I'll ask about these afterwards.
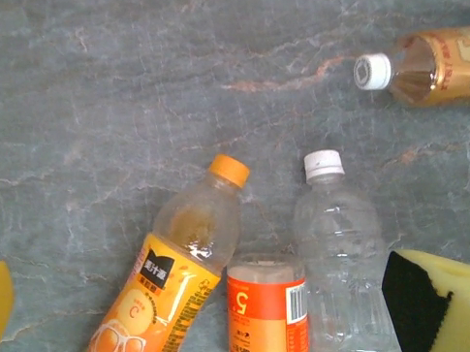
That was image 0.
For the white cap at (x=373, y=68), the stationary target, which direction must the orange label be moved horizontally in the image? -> Right
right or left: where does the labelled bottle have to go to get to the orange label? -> Left
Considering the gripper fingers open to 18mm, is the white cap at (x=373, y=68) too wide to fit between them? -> Yep
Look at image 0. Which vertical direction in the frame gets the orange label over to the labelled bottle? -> Up
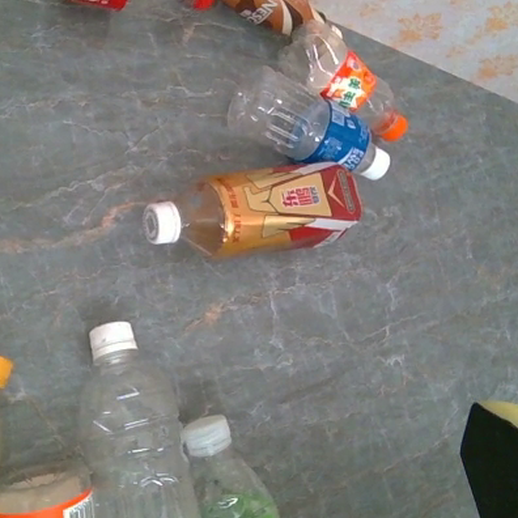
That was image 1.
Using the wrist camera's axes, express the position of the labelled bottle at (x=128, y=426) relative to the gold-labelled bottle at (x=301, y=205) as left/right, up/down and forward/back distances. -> Left: 123mm, down: 142mm and back: 89mm
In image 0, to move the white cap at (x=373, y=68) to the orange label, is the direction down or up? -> Down
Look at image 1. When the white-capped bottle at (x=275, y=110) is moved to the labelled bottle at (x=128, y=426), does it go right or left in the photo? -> Left
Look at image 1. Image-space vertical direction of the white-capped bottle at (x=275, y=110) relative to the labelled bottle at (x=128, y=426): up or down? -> Up
